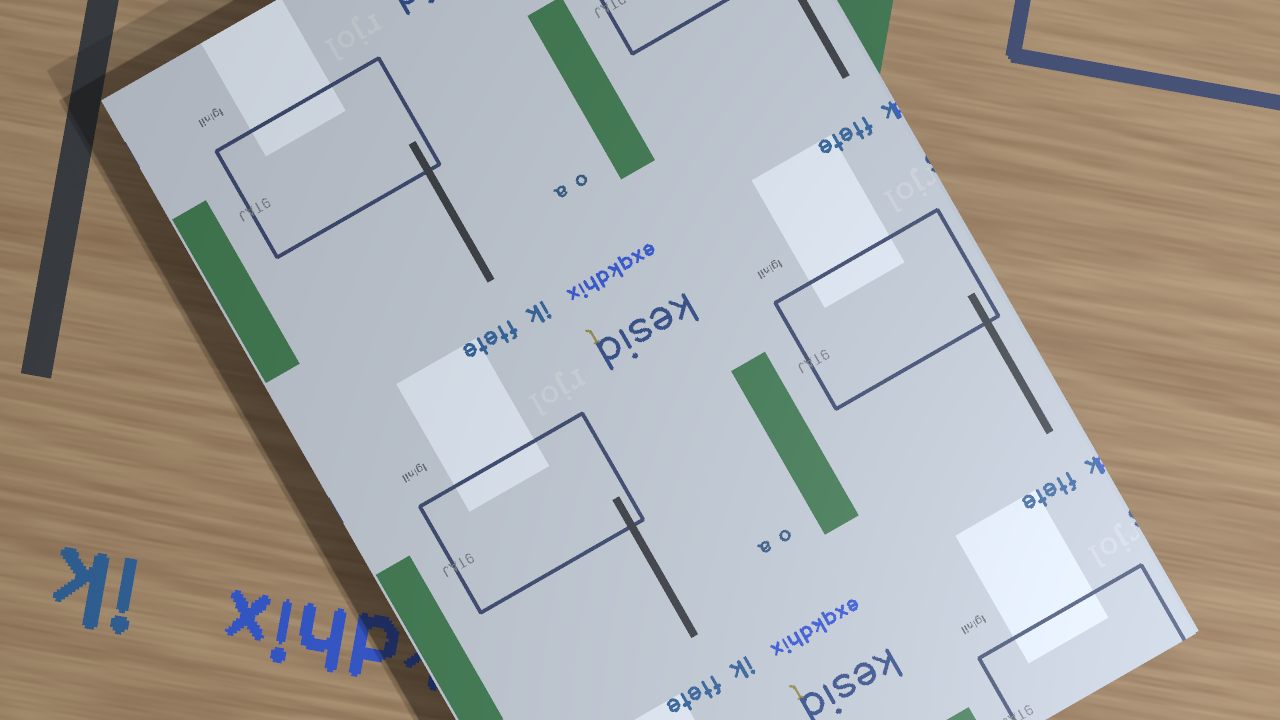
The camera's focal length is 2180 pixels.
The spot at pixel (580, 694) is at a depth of 47.6 cm.
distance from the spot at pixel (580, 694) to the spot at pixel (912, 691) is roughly 7.3 cm
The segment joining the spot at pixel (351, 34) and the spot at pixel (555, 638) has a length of 14.0 cm.
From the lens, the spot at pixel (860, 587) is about 47.6 cm away.
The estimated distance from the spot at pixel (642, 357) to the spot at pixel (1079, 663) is 11.7 cm.
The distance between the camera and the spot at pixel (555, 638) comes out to 47.6 cm.
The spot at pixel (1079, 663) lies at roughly 47.6 cm from the camera.
